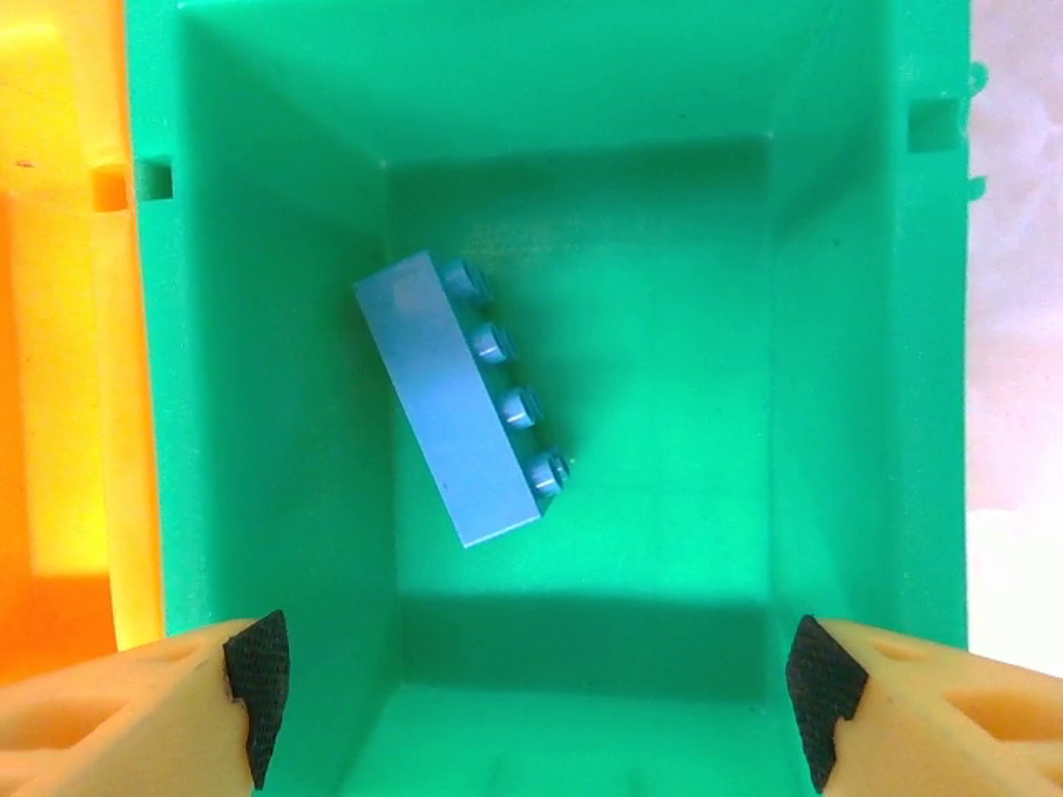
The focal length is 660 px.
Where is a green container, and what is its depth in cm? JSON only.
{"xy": [706, 198], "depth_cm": 16.0}
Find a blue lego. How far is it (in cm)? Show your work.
Location: (444, 356)
Edge pixels: (408, 259), (523, 523)
Apparent size = √((523 − 408)² + (523 − 259)²) = 288 px
Physical size ≈ 6.2 cm
Distance from the camera = focal length × physical size / apparent size = 660 × 6.2 / 288 = 14.2 cm
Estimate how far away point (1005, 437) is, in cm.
15.4
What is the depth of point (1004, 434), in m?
0.154
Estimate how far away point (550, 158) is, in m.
0.166
